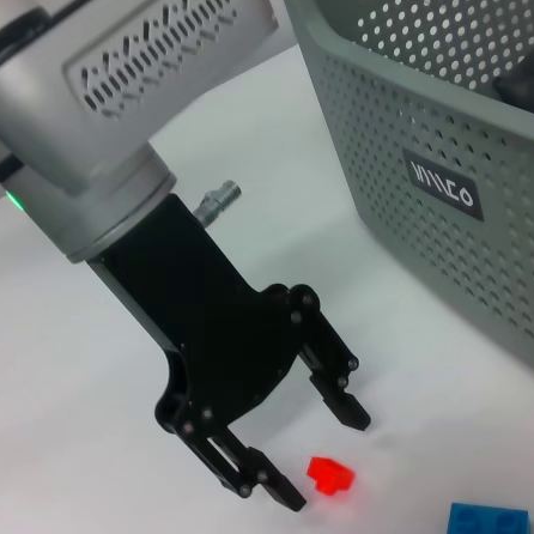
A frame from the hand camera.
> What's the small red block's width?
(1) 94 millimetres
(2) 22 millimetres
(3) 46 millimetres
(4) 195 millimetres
(2) 22 millimetres
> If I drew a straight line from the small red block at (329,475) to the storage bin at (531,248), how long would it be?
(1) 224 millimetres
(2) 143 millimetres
(2) 143 millimetres
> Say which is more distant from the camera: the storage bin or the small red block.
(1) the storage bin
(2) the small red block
(2) the small red block
